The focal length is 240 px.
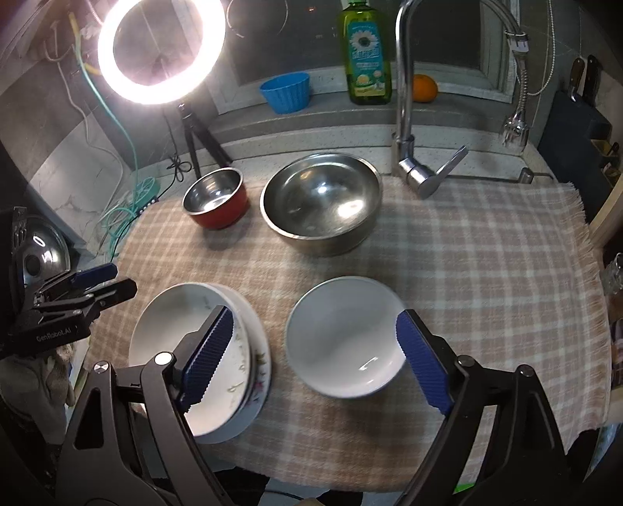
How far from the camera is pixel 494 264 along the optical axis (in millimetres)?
246

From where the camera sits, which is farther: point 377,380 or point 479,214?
point 479,214

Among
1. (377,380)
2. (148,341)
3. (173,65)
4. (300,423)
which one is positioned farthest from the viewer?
(173,65)

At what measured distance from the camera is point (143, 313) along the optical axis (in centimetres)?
24.4

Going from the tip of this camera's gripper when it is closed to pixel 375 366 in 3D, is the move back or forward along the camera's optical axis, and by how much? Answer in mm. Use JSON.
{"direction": "forward", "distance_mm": 61}

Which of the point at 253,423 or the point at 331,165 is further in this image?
the point at 331,165

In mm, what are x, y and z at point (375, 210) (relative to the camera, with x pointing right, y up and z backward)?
(65, 36, -240)

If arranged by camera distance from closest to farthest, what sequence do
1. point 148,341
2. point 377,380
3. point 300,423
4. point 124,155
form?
1. point 377,380
2. point 300,423
3. point 148,341
4. point 124,155

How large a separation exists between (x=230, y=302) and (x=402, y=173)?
0.955 ft

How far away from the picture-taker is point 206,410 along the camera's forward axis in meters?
0.196

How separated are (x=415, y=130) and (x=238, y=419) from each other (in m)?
0.546

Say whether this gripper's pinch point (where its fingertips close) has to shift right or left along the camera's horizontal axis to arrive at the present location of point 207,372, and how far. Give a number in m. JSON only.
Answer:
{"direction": "left", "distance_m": 0.043}

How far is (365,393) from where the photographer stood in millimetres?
160

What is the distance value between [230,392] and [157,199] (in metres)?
0.500

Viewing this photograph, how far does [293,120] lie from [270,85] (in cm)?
11.6

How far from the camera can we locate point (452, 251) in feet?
0.887

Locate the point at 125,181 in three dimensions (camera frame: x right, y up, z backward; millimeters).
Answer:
(-612, 211, -589)

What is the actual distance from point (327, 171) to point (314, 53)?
1.193 feet

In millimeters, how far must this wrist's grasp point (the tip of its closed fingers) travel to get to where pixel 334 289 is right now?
96

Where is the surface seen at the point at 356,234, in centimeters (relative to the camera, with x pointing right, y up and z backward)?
(4.5, 1.2, -24.2)

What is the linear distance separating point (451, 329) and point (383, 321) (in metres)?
0.091

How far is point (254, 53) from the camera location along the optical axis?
42.7 cm

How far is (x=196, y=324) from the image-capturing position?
0.265 metres

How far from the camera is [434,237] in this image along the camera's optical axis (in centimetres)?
28.7

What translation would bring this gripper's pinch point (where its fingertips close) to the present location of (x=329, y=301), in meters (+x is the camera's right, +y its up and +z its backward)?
(0.016, -0.018, -0.097)

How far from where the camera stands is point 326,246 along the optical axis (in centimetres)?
25.1

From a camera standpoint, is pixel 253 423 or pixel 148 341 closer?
pixel 253 423
